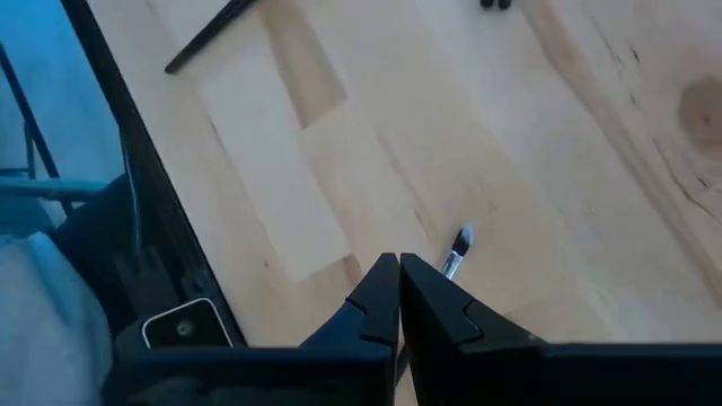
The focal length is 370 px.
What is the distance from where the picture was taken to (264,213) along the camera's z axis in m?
0.207

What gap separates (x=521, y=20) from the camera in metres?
0.150

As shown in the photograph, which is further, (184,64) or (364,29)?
(184,64)

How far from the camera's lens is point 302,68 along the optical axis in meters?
0.190

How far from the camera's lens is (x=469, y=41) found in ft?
0.520

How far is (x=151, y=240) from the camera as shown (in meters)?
0.219

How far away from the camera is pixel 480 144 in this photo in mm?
161

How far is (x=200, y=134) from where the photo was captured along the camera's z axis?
220 millimetres

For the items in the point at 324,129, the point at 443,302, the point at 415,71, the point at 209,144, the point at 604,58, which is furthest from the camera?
the point at 209,144

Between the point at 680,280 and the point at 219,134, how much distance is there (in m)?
0.231

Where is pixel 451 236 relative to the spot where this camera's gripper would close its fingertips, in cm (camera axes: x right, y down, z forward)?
(2.8, -0.3, 6.0)

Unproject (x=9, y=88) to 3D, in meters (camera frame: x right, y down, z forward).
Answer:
(-1.715, -0.545, 1.732)

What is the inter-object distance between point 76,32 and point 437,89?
10.40 inches

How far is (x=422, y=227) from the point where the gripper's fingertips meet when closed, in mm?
67

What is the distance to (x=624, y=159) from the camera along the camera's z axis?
5.55 inches

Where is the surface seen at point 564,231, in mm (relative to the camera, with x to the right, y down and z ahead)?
(82, 12, 151)

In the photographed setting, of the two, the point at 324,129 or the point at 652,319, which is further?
the point at 324,129

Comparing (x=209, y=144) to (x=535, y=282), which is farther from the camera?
(x=209, y=144)

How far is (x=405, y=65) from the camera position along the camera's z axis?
170 millimetres

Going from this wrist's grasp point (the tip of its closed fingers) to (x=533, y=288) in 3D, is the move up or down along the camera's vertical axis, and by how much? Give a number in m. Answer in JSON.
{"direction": "down", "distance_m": 0.019}

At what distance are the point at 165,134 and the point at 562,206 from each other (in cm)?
22.9

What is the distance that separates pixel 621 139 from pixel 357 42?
12.2cm

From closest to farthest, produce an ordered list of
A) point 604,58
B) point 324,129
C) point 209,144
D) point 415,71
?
point 604,58, point 415,71, point 324,129, point 209,144

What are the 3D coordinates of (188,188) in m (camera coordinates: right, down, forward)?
(-0.112, -0.009, 0.227)

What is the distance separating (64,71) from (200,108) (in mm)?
1893

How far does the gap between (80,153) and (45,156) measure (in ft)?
0.855

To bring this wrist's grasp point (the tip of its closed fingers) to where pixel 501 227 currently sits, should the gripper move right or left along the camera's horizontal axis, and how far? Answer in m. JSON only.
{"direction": "right", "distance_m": 0.048}
